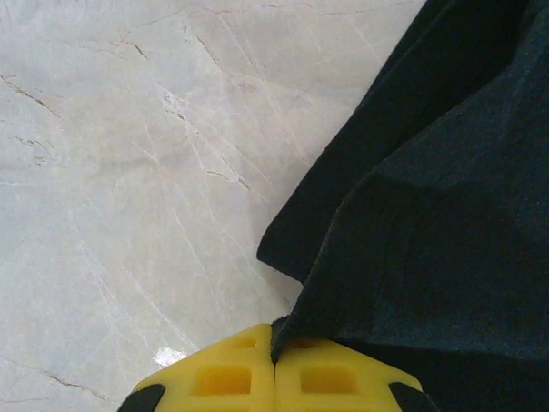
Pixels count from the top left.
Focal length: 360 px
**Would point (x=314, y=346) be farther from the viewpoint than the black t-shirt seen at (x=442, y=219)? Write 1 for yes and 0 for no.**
0

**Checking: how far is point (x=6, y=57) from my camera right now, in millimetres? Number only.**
128

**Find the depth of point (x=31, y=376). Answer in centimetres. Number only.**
13.0

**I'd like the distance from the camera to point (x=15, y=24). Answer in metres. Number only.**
0.127

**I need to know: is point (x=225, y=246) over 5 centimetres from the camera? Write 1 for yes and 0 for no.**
1

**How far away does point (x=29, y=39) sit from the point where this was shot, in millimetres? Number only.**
127

